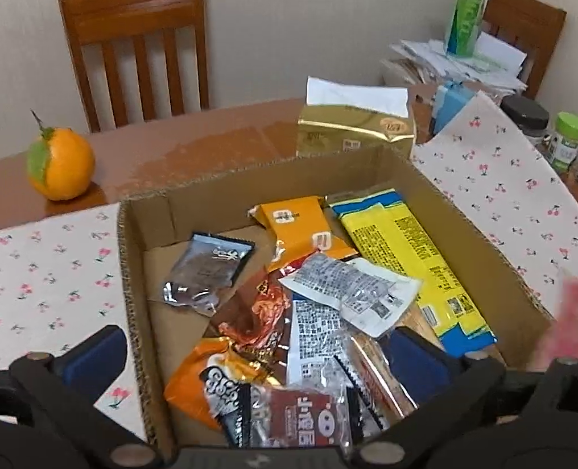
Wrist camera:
At what distance from the camera does pixel (49, 399) appear? I need it in centimeters.

7.1

At what distance from the camera does pixel (465, 65) appear? I need it in centimeters.

109.7

At what distance from the camera does pixel (161, 157) appear? I need it in centimeters.

49.9

At what distance from the camera does pixel (50, 405) appear? I need it in centimeters.

6.9

At what distance from the camera does pixel (269, 216) appear? I need it in centimeters.

35.6

At what distance from the camera does pixel (351, 129) appear? I need it in centimeters.

44.4

